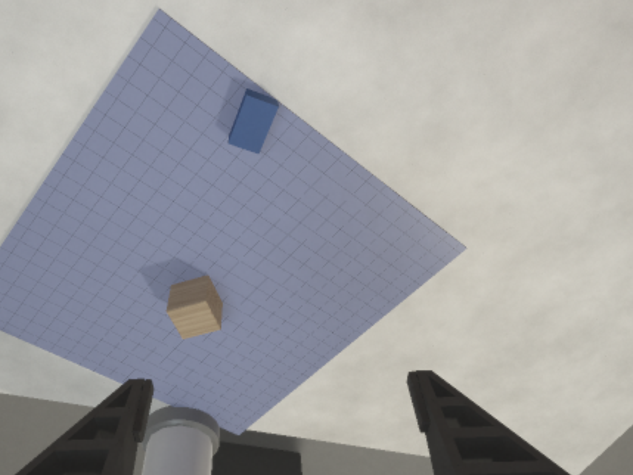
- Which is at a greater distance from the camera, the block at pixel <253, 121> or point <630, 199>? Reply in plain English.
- Point <630, 199>.
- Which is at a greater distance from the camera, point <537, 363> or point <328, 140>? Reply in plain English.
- Point <537, 363>.
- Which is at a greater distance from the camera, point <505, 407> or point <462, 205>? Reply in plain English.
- Point <505, 407>.
